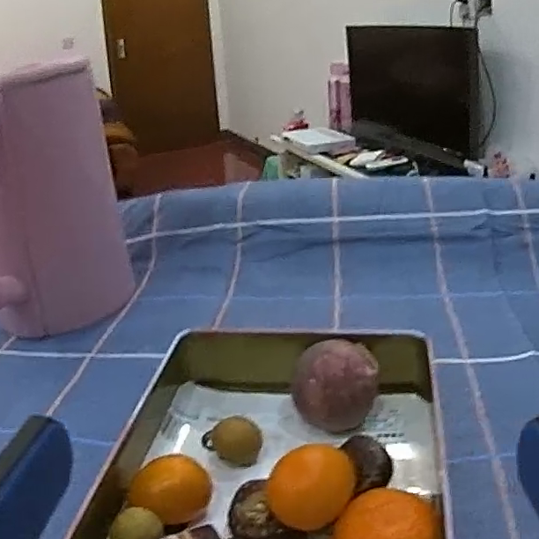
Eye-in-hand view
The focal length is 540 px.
**open gripper how much for the purple round fruit near (x=339, y=374)?
[1] 26 centimetres [2] 5 centimetres [3] 8 centimetres [4] 15 centimetres**
2

**Quick check: how far is the pink jug near (x=21, y=164) from the purple round fruit near (x=339, y=374)?
[1] 27 centimetres [2] 113 centimetres [3] 56 centimetres**
1

**Is the purple round fruit near (x=339, y=374) or is the large orange near (x=387, y=537) the farther one from the camera?
[1] the purple round fruit [2] the large orange**
1

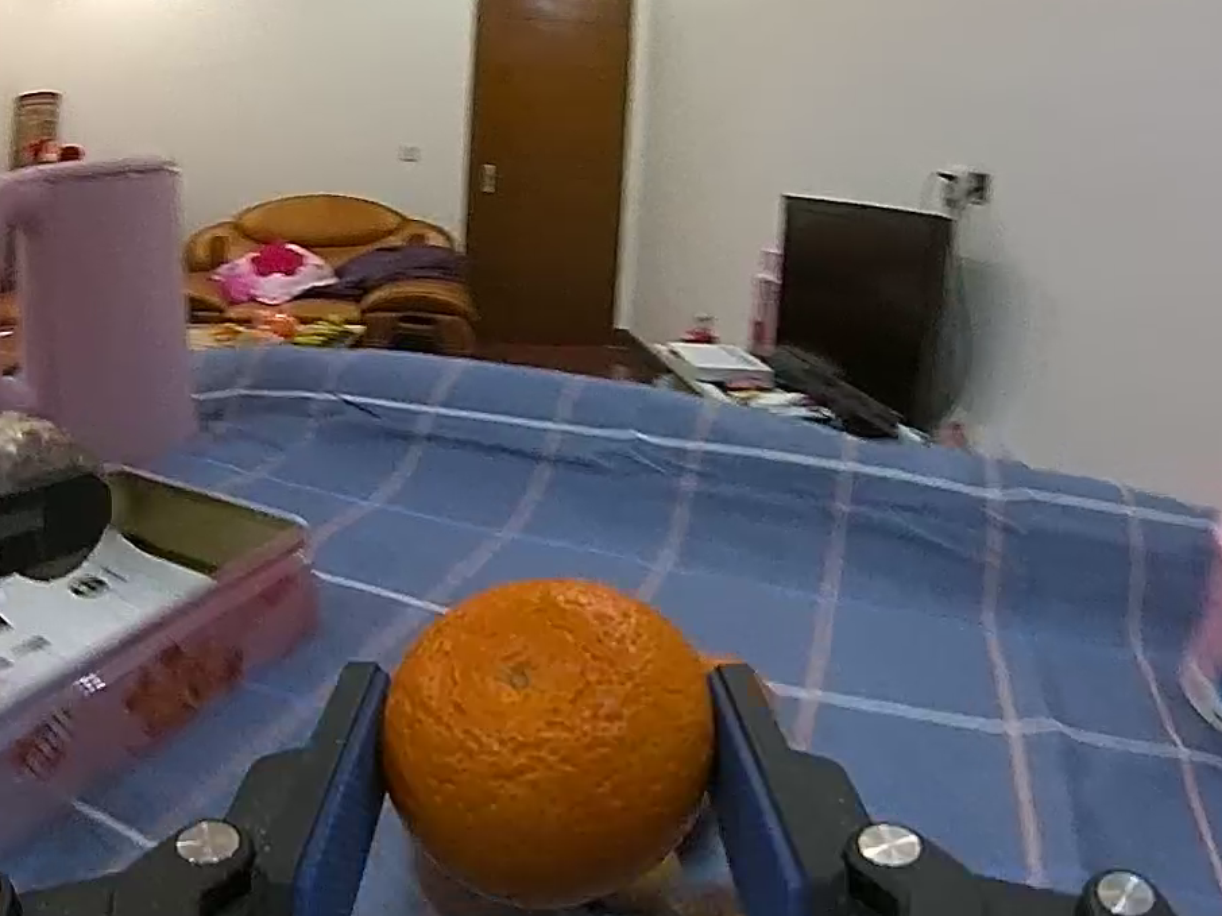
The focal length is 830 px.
**open gripper how much for the large orange?
[1] 25 centimetres [2] 8 centimetres [3] 4 centimetres [4] 14 centimetres**
3

**Quick check: how far is the tall pink kettle near (x=100, y=286) from the large orange near (x=549, y=712)?
[1] 52 centimetres [2] 27 centimetres [3] 14 centimetres [4] 7 centimetres**
1

**Is the tall pink kettle or is the large orange the farther one from the camera?
[1] the tall pink kettle [2] the large orange**
1

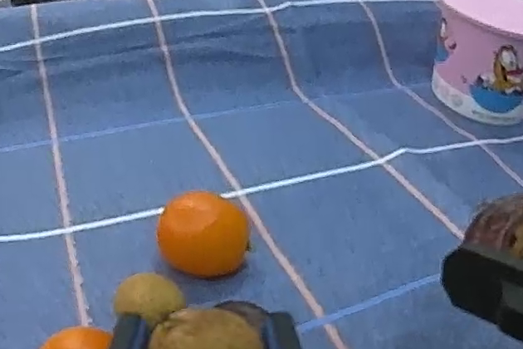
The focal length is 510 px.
**open gripper how much for the orange near (x=202, y=234)?
[1] 1 centimetre [2] 2 centimetres [3] 4 centimetres**
3

**Quick check: how far is the pink tin near (x=493, y=46) from the small yellow-green fruit near (x=152, y=298)?
[1] 56 centimetres [2] 29 centimetres**
2

**Is the orange near (x=202, y=234) or is the pink tin near (x=493, y=46) the farther one from the camera?
[1] the orange [2] the pink tin**
2

